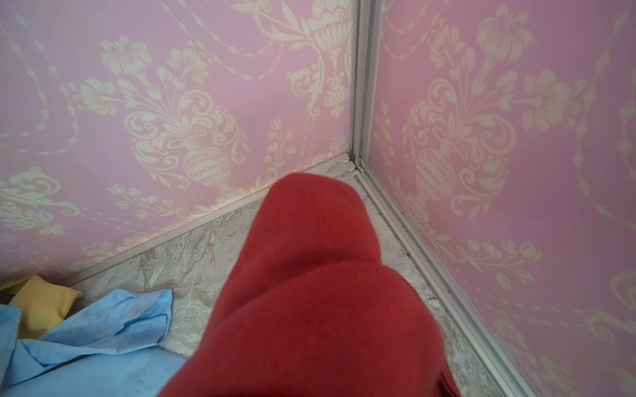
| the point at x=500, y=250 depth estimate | 12 inches |
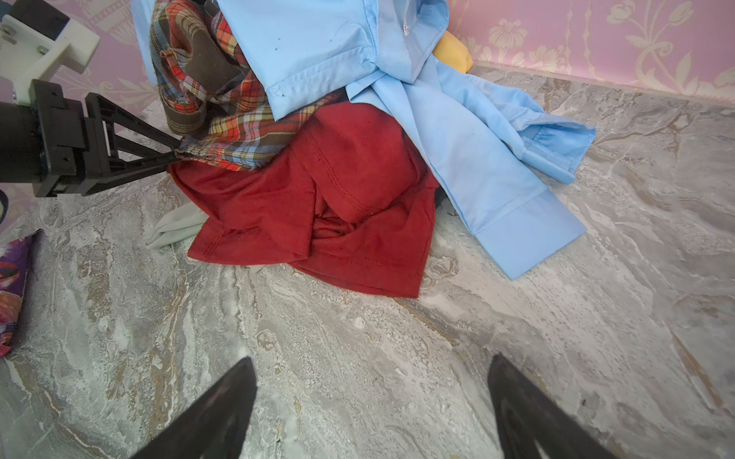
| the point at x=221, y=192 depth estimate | 11 inches |
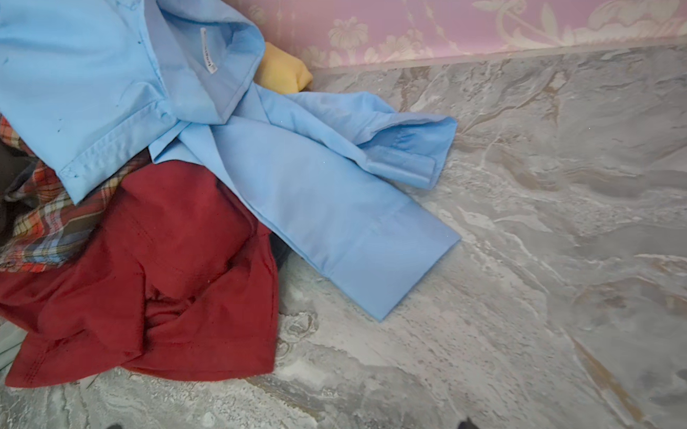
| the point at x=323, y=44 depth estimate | 19 inches |
